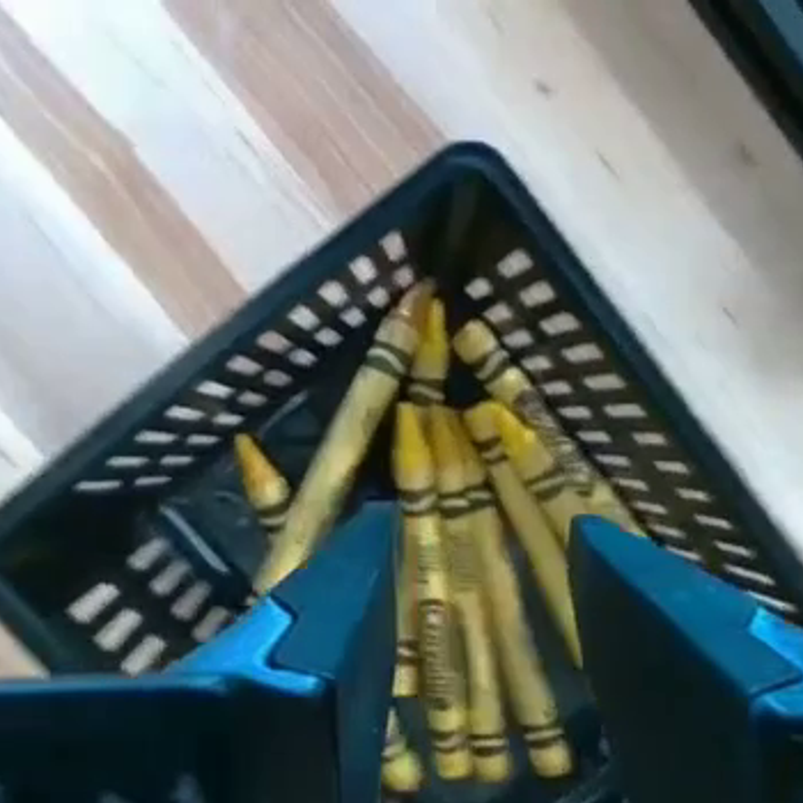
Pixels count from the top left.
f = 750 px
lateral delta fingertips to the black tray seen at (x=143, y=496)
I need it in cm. Left: 7.1 cm.
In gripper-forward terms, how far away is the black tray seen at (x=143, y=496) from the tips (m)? 0.045 m.
